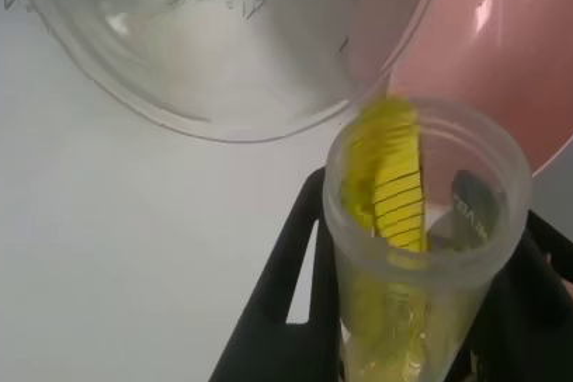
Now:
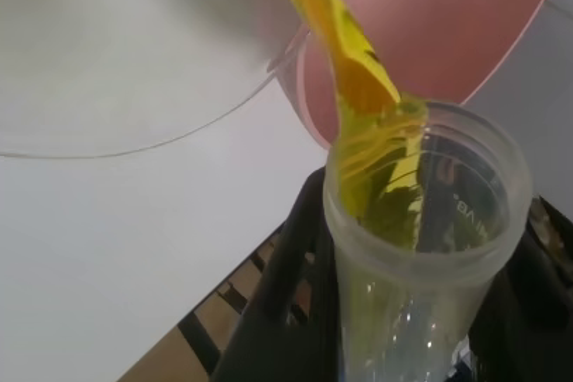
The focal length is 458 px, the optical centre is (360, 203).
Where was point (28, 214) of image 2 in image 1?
[142, 244]
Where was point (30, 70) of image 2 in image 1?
[165, 118]
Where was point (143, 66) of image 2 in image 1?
[252, 121]
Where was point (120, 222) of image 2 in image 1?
[213, 264]
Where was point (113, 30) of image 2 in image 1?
[232, 88]
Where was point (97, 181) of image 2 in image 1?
[200, 222]
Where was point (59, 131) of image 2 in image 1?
[178, 172]
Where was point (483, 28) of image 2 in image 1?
[560, 96]
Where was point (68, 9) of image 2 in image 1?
[201, 69]
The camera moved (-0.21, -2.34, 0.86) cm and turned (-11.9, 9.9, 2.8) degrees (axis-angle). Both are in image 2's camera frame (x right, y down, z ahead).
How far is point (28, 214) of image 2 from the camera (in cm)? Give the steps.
Match in image 1: (142, 244)
Lens distortion: small
Without the rotation = (142, 244) rotated by (11.9, -9.9, -2.8) degrees = (35, 161)
Disparity in y = 161 - 214 = -53 px
Pixels from centre = 161 - 203 = -42 px
Depth = (focal length * move down - pixels from centre * move ahead) / disparity = (458 * (-2.34) - (-42) * 0.86) / (-53) = (-1071.72 - (-36.12)) / (-53) = -1035.6 / (-53) = 19.5 cm
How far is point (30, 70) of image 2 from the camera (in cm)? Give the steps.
Match in image 1: (165, 118)
Lens distortion: small
Without the rotation = (165, 118) rotated by (11.9, -9.9, -2.8) degrees = (38, 13)
Disparity in y = 13 - 70 = -57 px
Pixels from centre = 13 - 203 = -190 px
Depth = (focal length * move down - pixels from centre * move ahead) / disparity = (458 * (-2.34) - (-190) * 0.86) / (-57) = (-1071.72 - (-163.4)) / (-57) = -908.32 / (-57) = 15.9 cm
